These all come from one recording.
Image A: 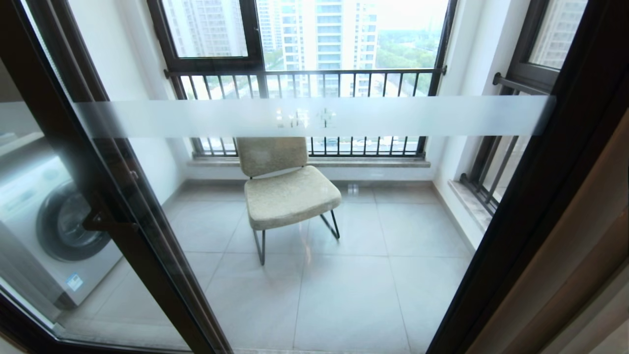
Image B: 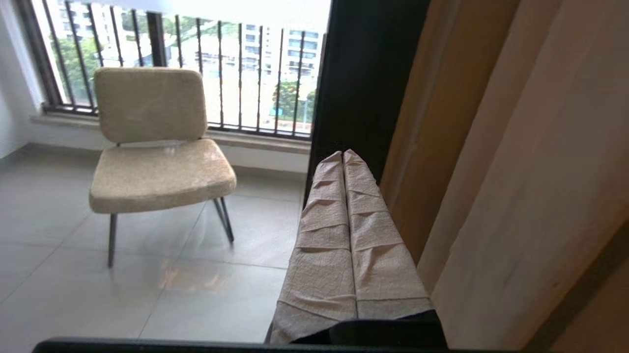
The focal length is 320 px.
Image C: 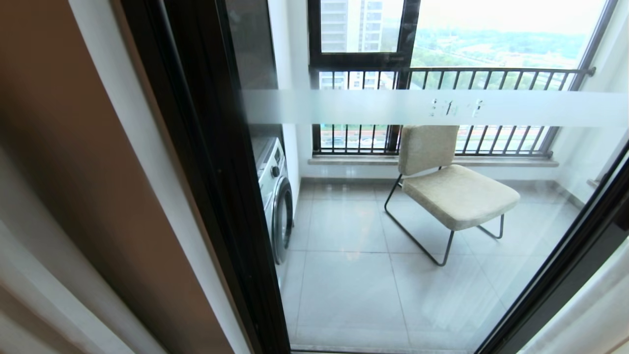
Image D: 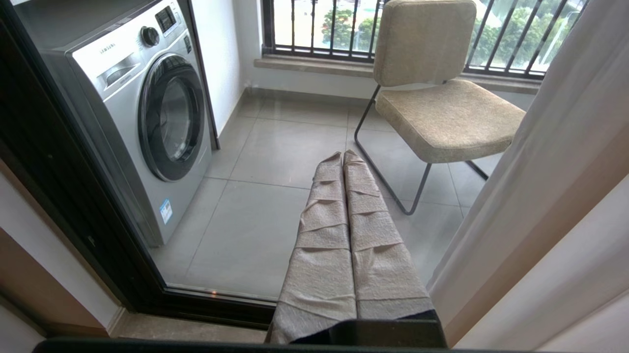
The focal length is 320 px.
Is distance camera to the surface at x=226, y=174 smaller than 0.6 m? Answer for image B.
no
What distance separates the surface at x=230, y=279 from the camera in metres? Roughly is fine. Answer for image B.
approx. 1.4 m
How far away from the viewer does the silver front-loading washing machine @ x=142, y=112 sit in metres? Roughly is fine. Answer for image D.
approx. 0.9 m
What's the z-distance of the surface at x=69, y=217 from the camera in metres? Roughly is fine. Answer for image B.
approx. 1.6 m
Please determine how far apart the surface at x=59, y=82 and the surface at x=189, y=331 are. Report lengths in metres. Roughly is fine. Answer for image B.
approx. 1.7 m
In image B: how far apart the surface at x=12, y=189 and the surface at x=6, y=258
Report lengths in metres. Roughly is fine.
approx. 0.5 m
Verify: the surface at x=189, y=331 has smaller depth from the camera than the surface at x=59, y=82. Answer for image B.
yes
